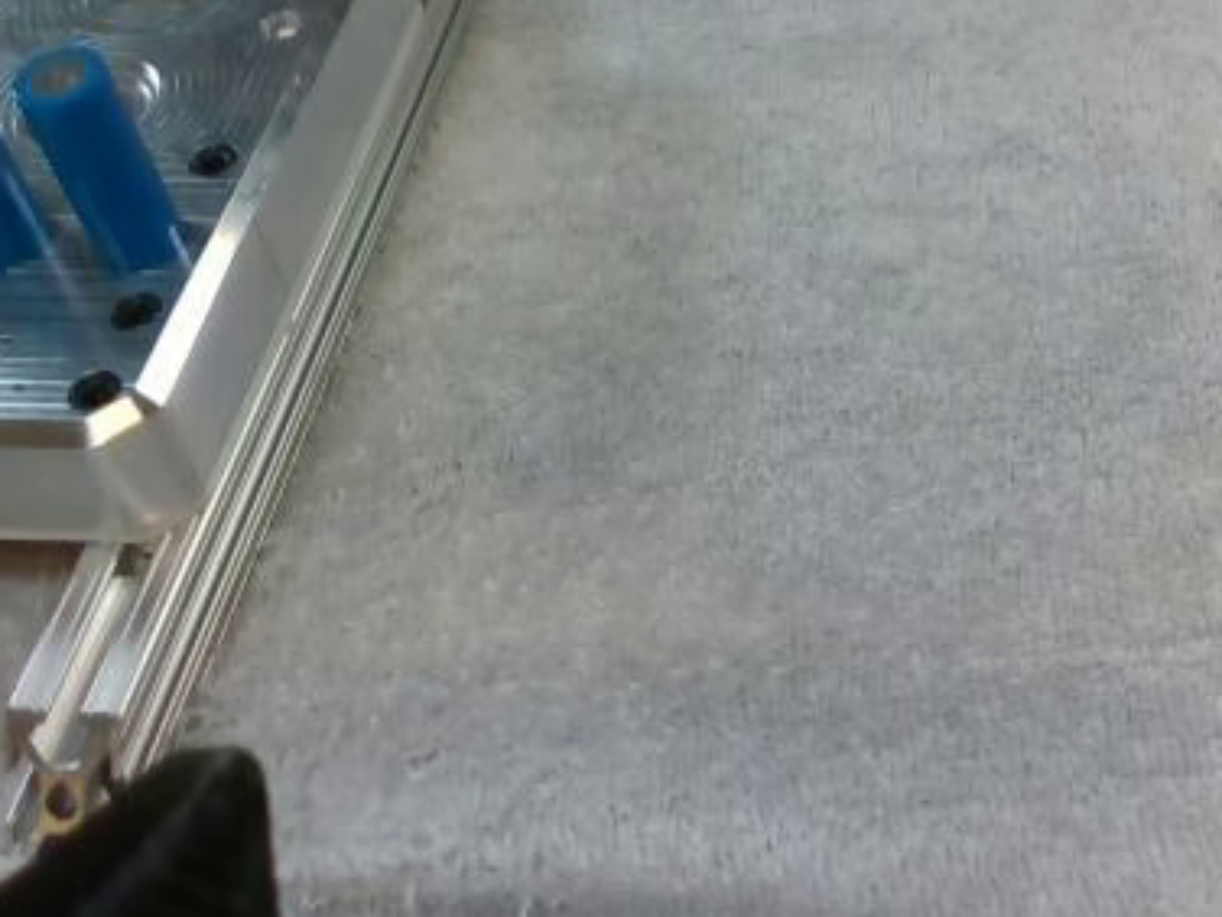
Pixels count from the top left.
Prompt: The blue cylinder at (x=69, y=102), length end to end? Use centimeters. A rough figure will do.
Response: 5 centimeters

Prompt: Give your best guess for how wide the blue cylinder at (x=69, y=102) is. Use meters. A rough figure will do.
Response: 0.02 meters

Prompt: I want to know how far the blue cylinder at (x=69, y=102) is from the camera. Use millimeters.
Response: 390 millimeters

